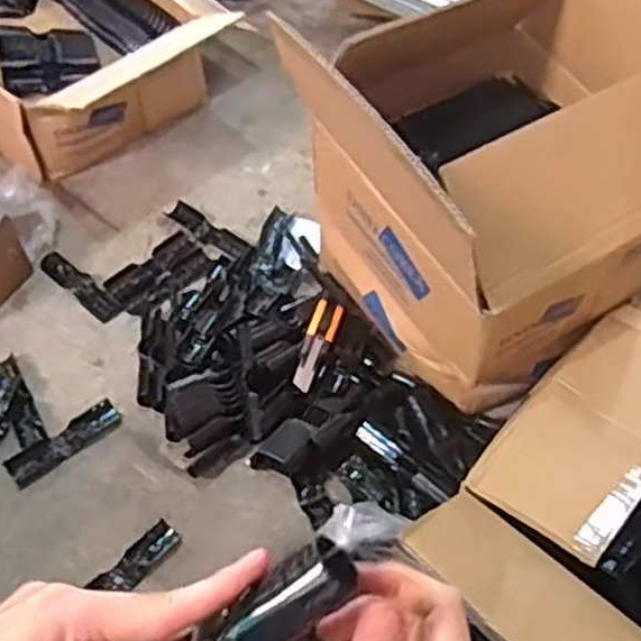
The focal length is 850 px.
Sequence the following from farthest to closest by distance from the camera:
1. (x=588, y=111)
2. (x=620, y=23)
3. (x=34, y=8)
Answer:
(x=34, y=8) > (x=620, y=23) > (x=588, y=111)

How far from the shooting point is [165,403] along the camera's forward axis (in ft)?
3.072

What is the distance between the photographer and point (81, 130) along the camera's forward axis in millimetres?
1172

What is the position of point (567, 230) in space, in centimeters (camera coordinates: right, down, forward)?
(22.6, -8.2, 77.0)

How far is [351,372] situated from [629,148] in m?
0.379

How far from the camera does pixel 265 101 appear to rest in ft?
4.332

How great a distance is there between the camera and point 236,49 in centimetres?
143.6

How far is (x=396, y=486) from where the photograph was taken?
0.884m

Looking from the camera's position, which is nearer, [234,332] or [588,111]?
[588,111]

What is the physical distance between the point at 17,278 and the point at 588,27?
726 millimetres

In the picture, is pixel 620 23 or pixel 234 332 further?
pixel 234 332

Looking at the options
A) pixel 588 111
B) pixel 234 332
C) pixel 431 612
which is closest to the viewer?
pixel 431 612

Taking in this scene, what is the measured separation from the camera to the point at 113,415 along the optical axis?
97.4 cm

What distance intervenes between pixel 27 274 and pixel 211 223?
0.240 meters

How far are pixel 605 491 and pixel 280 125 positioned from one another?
2.466ft

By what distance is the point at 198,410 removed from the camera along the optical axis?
91.8cm

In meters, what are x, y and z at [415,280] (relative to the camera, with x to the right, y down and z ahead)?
(0.095, -0.040, 0.844)

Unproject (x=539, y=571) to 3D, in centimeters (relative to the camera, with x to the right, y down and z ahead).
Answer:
(18.8, 21.6, 70.6)

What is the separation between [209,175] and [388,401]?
467mm

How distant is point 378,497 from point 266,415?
0.151 metres

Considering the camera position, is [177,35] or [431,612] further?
[177,35]

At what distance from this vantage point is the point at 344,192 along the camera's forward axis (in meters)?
0.913

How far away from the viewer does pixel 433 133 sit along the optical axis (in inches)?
40.32
